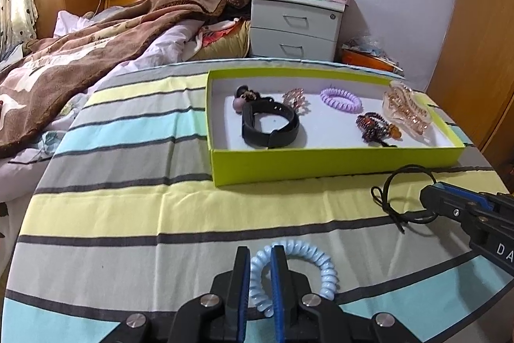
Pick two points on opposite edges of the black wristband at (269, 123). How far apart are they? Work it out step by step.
Physical span ≈ 5.0 cm
Edge pixels: (242, 119), (298, 128)
Apparent span = √((298 − 242)² + (128 − 119)²) = 57 px
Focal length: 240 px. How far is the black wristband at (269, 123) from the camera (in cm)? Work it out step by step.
Distance = focal length × physical span ÷ apparent span = 240 × 5.0 ÷ 57 = 21.1 cm
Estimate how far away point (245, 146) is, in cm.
20.8
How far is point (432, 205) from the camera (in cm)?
14.8
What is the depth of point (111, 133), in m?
0.22
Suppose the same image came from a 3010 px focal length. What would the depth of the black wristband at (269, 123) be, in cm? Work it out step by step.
Distance = focal length × physical span ÷ apparent span = 3010 × 5.0 ÷ 57 = 264.0 cm
